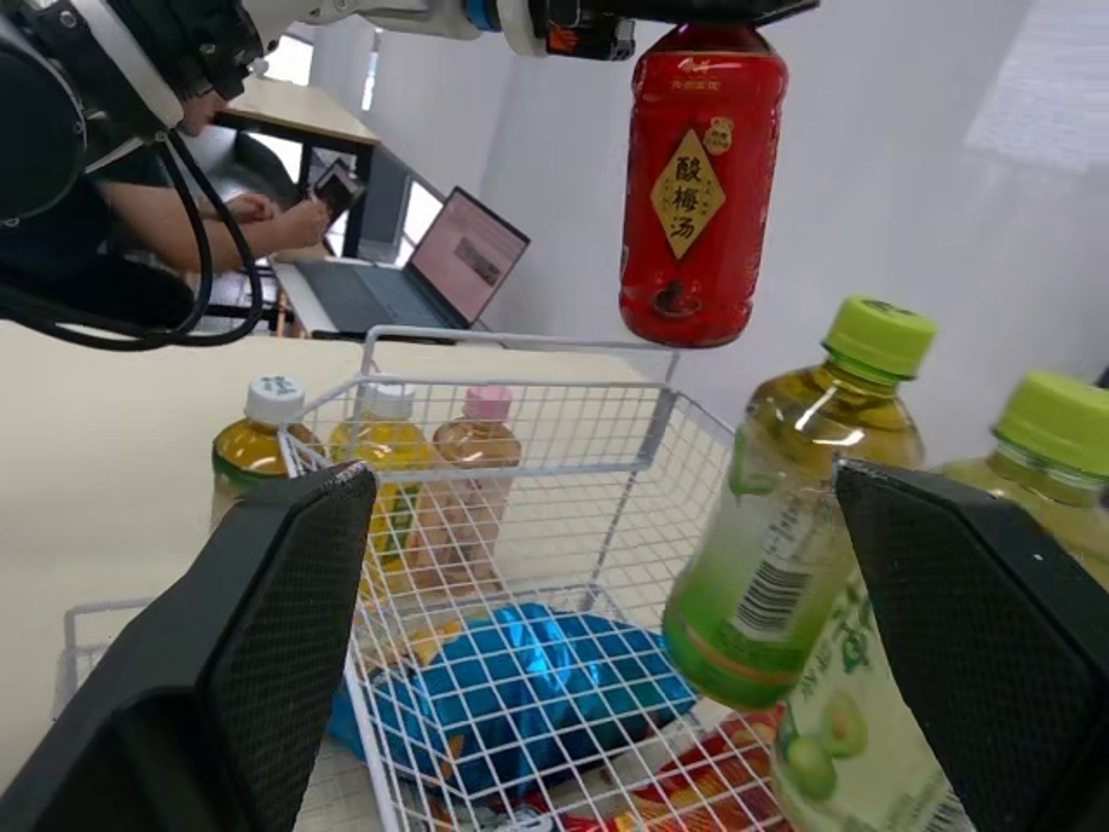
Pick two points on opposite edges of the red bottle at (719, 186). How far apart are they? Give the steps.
Real size ≈ 4.5 cm
Opposite edges: (629, 180), (769, 190)
Size in the image = √((769 − 629)² + (190 − 180)²) = 140 px
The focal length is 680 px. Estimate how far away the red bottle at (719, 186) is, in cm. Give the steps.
Distance = focal length × real size / size in the image = 680 × 4.5 / 140 = 21.9 cm
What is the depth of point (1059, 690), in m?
0.060
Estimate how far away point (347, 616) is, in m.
0.087
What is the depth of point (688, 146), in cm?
20.8
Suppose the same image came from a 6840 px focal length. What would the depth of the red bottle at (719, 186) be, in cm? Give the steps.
Distance = focal length × real size / size in the image = 6840 × 4.5 / 140 = 219.9 cm
